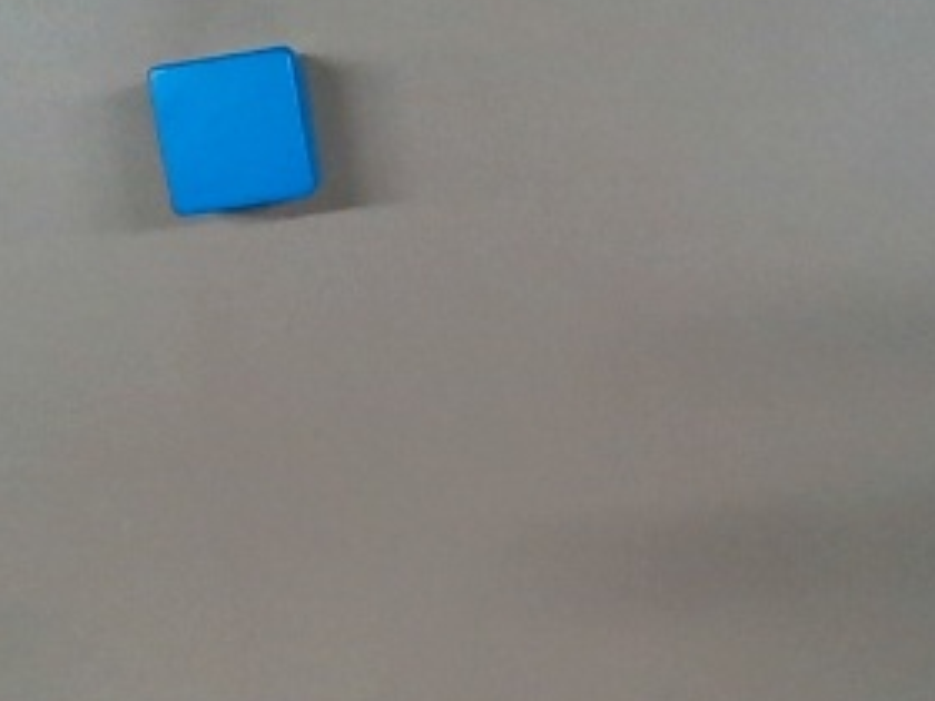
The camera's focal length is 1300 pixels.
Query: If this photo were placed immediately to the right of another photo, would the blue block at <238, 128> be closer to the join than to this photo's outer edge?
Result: yes
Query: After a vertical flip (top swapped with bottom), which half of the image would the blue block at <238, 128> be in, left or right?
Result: left
